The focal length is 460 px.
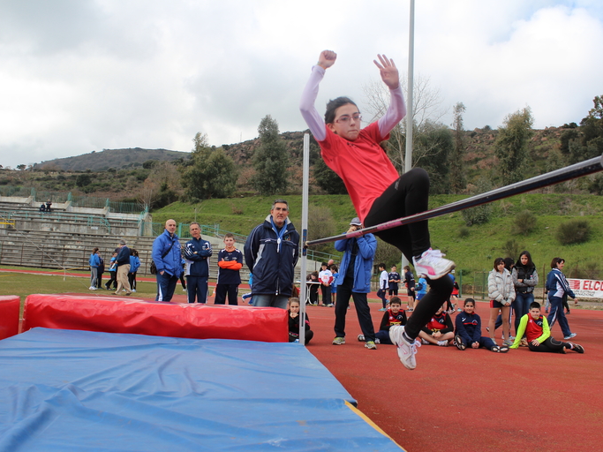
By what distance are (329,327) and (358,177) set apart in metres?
6.21

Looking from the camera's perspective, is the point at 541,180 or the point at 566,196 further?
the point at 566,196

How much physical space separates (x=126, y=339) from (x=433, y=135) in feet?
132

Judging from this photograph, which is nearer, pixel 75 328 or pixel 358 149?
pixel 358 149

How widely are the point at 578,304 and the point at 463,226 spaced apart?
1312cm

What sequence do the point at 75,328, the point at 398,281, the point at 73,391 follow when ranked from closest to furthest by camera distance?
the point at 73,391 → the point at 75,328 → the point at 398,281

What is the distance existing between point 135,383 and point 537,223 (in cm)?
3149

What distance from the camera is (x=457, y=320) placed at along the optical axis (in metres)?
6.93

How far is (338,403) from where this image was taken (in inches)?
99.7

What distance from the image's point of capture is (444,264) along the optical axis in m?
2.36

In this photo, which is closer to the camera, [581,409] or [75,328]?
[581,409]

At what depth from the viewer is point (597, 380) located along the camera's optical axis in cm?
483

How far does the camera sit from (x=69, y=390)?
2.40m

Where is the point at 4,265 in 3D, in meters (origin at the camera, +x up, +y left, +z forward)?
(-2.06, 15.56, 23.54)

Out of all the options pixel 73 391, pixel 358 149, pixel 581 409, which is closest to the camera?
pixel 73 391

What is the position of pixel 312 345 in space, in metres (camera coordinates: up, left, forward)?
(-1.63, -0.15, 6.27)

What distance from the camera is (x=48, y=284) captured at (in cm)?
1353

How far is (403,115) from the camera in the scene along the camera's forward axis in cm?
299

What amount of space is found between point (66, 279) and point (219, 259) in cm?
1227

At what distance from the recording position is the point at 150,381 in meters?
2.78

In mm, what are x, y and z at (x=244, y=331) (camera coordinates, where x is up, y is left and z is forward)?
(-983, 528, 4269)

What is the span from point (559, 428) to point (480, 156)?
65.3 metres

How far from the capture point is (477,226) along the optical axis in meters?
30.7
